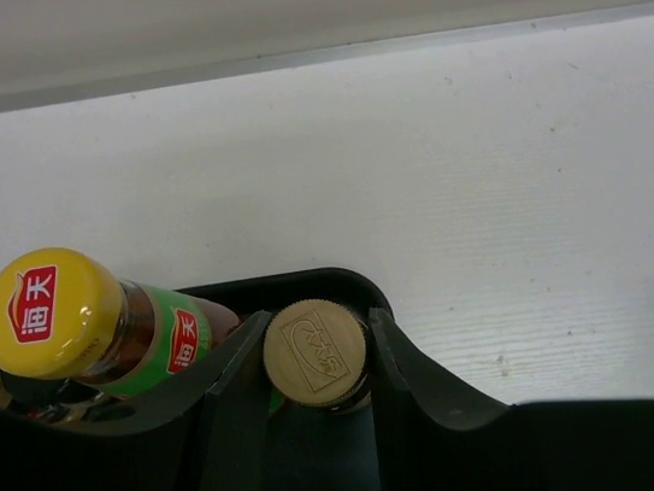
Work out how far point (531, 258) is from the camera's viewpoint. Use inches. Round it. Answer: 12 in
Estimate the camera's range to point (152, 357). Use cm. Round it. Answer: 14 cm
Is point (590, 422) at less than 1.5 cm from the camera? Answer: no
